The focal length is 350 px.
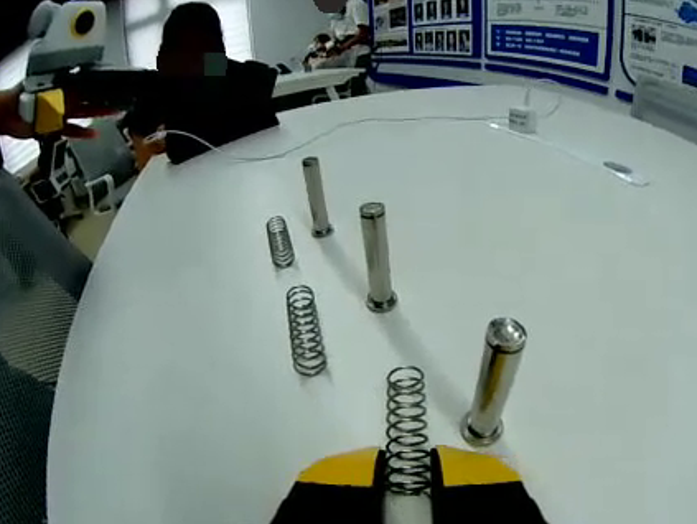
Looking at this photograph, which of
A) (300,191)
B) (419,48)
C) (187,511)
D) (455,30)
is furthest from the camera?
(419,48)

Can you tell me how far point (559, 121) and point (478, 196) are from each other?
17.22 inches

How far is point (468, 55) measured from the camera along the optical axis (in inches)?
101.86

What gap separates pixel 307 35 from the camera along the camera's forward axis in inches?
153.40

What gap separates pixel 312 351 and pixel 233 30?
4.78m

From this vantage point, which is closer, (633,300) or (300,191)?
(633,300)

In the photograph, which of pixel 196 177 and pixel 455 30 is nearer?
pixel 196 177

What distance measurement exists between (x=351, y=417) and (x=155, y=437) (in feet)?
0.32

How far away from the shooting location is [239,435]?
0.13 meters

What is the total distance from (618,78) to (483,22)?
1315 millimetres

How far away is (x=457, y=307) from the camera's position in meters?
0.18

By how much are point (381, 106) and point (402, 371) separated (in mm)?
665

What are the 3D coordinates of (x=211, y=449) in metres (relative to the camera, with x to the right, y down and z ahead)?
(-0.063, 0.079, 0.127)

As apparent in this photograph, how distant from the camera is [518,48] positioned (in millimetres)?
2063

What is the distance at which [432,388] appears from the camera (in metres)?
0.14

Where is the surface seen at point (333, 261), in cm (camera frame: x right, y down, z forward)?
(-1.0, -0.1, 22.8)

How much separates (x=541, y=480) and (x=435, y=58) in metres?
3.73

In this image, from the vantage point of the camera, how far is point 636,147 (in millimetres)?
417

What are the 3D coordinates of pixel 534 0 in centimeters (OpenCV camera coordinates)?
(120.2, -193.3, 169.5)

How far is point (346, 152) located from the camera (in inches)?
16.79

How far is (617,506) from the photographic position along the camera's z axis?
0.241 ft

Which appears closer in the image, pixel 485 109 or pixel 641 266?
pixel 641 266

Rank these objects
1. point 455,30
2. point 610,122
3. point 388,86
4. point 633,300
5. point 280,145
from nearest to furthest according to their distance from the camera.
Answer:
point 633,300 < point 280,145 < point 610,122 < point 455,30 < point 388,86
